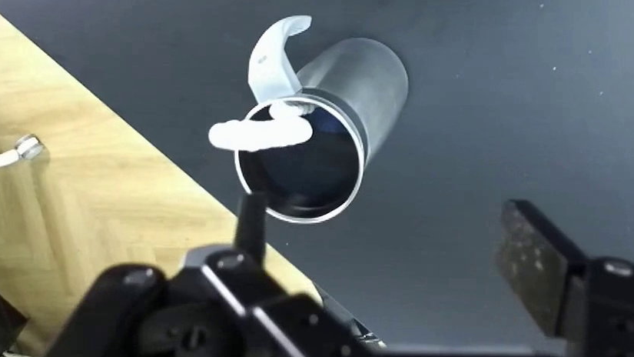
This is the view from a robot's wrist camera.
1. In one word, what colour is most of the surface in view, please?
Black
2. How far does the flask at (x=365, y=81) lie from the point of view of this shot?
approx. 44.1 centimetres
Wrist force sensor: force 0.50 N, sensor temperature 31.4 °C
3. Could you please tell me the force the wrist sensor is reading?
0.50 N
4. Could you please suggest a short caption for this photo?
Metallic container below a robot gripper
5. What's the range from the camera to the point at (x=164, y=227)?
approx. 160.6 centimetres
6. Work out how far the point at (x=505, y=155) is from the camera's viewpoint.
approx. 55.8 centimetres
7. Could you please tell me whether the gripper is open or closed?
Open
